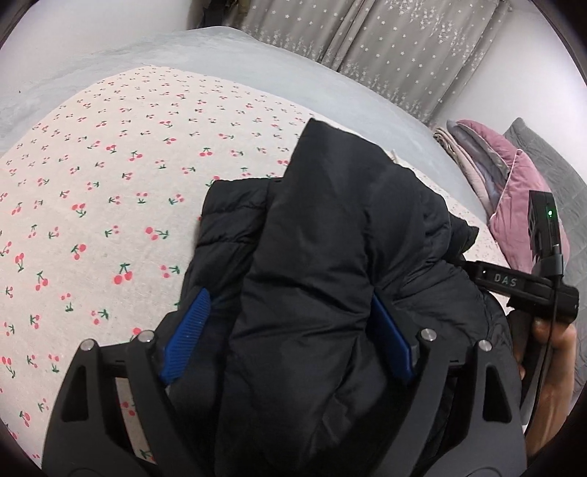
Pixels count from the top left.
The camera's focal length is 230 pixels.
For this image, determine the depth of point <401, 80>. about 166.9 centimeters
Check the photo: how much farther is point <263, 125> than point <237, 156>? about 7.0 centimeters
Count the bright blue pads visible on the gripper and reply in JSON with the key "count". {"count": 2}
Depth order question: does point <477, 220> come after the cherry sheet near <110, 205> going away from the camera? yes
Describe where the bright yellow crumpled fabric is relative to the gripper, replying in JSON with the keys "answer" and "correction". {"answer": "in front of the gripper, up against its jaws", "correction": "the crumpled fabric is black, not yellow"}
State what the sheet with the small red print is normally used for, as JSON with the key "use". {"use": "covering a bed or mattress"}
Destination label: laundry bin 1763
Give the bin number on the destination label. Bin 1763
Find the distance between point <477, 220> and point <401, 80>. about 197.1 centimeters
